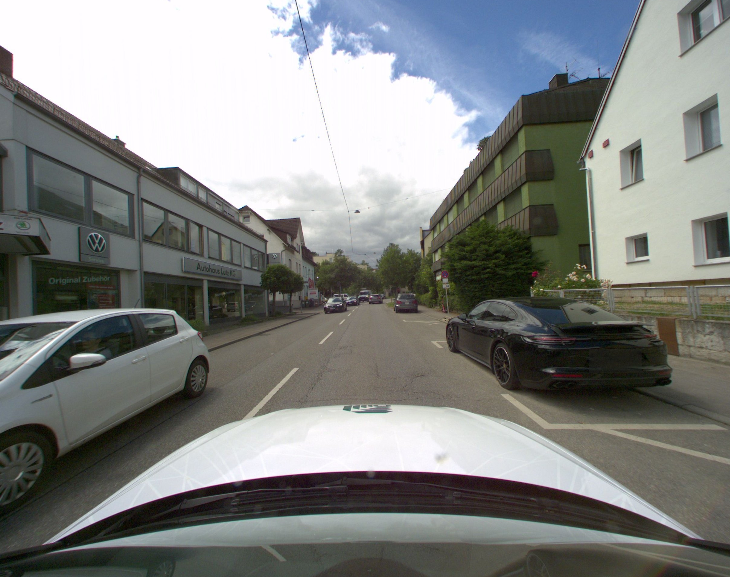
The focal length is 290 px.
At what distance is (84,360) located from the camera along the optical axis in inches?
116

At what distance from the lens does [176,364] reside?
13.8ft

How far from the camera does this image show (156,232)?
57.8 ft

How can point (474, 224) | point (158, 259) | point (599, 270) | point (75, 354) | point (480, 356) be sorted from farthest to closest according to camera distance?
1. point (474, 224)
2. point (158, 259)
3. point (599, 270)
4. point (480, 356)
5. point (75, 354)

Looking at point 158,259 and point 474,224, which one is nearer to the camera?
point 158,259

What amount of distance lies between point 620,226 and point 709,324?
597 centimetres

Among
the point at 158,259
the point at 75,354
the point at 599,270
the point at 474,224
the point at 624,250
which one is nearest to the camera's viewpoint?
the point at 75,354

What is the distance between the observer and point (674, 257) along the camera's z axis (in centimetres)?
821

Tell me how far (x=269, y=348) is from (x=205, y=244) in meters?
12.7

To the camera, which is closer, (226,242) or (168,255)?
(168,255)

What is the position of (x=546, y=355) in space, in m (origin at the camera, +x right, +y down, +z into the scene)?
(2.44, 0.89, 3.93)

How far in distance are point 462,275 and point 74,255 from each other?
16.2m

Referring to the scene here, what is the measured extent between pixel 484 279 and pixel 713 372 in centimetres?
1050

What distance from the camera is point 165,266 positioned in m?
14.5

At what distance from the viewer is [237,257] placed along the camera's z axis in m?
23.3

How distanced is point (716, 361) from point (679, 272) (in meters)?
4.30

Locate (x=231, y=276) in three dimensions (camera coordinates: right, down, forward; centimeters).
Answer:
(-969, -87, 2114)

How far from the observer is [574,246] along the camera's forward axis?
15024 millimetres

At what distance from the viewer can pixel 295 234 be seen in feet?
133

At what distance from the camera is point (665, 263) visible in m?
8.46

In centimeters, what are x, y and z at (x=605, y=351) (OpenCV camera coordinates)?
(302, 78, 369)

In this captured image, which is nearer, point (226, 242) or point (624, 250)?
point (624, 250)

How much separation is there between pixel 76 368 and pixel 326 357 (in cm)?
469
